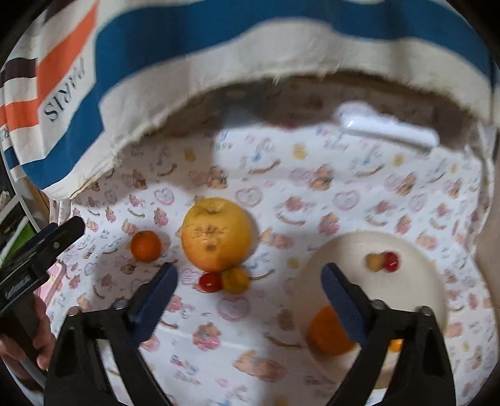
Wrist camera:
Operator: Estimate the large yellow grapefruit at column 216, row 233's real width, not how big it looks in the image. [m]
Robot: Around 0.084 metres across.
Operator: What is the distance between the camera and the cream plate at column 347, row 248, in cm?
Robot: Looks like 21.4 centimetres.
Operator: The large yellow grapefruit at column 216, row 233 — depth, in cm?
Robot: About 19.3 centimetres from the camera.
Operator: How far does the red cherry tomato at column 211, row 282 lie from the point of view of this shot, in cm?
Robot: Maybe 20.1 centimetres.
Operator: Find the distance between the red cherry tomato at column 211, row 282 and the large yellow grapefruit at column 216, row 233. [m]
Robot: Roughly 0.058 metres.
